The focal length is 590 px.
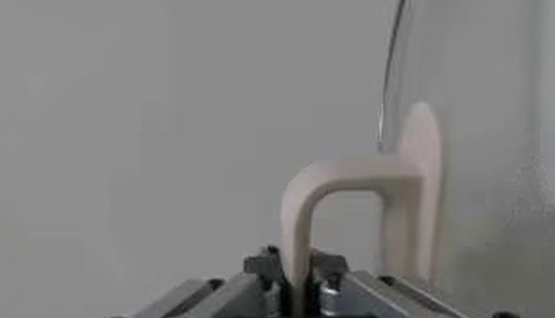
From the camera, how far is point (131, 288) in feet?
2.23

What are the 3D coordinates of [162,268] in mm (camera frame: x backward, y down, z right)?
(-671, 123, -131)

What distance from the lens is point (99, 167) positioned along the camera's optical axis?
61.8 cm

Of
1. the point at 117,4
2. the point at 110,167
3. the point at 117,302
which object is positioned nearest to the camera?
the point at 117,4

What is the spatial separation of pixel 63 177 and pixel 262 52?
0.820 ft

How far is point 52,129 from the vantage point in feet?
1.96

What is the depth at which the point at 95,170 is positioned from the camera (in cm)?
61.8

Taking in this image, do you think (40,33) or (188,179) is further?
(188,179)

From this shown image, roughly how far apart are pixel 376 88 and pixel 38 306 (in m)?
0.46

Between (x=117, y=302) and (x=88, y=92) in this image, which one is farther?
(x=117, y=302)

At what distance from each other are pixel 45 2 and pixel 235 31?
0.18 meters

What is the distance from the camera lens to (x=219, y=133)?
608 mm

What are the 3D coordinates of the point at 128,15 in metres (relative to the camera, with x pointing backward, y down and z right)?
(-0.554, -0.138, -0.143)

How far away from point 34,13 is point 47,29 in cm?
1.9

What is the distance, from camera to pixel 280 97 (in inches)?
23.44

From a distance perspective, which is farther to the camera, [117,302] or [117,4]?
[117,302]

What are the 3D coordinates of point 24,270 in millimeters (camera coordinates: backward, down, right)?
(-666, 126, -288)

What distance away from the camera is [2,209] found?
63.4cm

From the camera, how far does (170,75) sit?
0.58 m

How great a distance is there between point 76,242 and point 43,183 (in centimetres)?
7.7

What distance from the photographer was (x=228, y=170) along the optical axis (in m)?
0.62

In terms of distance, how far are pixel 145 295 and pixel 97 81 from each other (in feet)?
0.85

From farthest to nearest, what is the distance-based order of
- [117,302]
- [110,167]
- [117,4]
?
1. [117,302]
2. [110,167]
3. [117,4]
